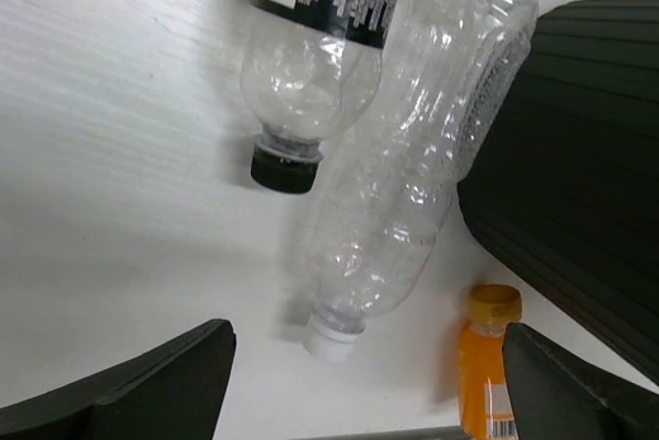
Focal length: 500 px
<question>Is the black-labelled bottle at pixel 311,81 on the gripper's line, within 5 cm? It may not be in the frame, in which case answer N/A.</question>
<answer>Yes.</answer>
